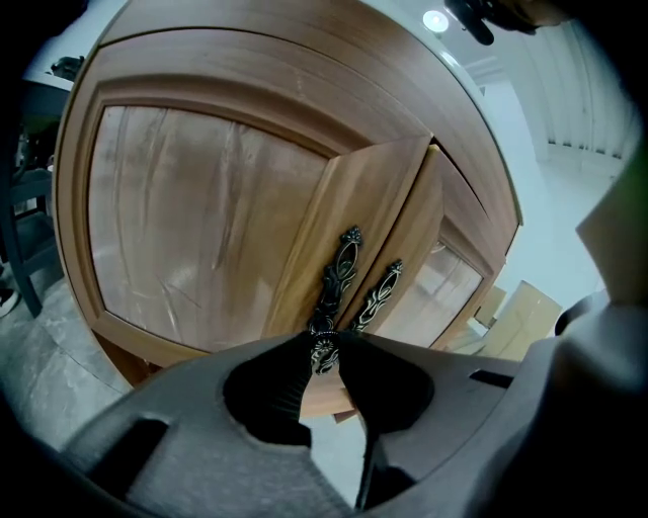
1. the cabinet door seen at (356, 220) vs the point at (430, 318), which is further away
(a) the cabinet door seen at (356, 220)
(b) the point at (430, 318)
b
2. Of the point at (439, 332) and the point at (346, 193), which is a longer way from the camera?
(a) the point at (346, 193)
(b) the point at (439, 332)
b
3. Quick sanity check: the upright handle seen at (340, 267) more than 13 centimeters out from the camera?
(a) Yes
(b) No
b
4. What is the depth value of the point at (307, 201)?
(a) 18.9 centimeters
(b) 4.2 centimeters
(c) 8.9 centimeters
c
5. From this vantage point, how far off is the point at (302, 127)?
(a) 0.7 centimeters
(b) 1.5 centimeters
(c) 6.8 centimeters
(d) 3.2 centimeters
c
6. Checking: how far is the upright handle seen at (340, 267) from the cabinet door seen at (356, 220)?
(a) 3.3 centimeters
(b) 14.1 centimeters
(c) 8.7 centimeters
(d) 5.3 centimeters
a
